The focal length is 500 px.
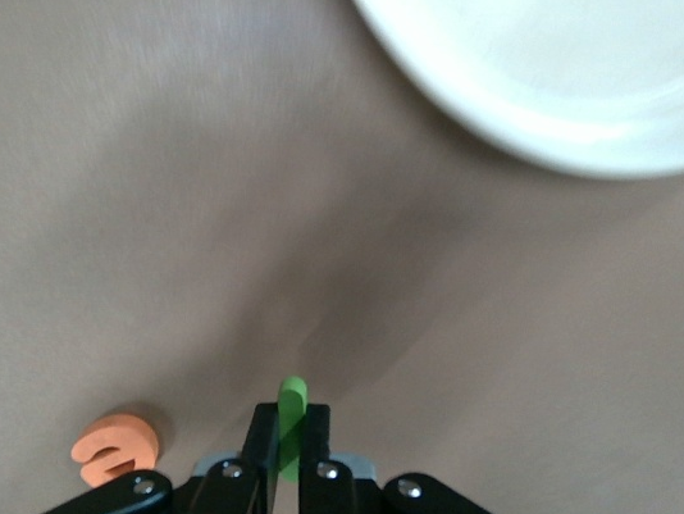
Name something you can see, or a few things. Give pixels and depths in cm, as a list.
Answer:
- thin green letter [292,422]: 15.2 cm

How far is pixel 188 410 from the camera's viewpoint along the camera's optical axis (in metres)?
0.171

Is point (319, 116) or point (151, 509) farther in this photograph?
point (319, 116)

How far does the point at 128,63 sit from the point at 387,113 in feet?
0.260

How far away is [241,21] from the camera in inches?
5.68

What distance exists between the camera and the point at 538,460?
20.0 cm

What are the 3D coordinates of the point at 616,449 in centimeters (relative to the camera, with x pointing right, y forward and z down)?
(11.2, 20.4, 7.8)

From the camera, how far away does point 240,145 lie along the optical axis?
6.02 inches

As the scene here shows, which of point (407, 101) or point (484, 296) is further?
point (484, 296)

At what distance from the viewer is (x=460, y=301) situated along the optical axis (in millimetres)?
177

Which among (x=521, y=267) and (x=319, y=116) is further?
(x=521, y=267)

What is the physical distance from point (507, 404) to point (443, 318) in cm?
4.6

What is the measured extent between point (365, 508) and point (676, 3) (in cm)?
17.8

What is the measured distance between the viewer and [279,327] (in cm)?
16.9

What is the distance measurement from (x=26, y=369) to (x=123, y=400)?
0.033 m

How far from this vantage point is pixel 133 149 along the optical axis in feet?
0.486

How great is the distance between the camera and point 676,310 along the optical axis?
19.2cm

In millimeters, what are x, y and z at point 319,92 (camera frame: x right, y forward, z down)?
(-7, 153, -51)
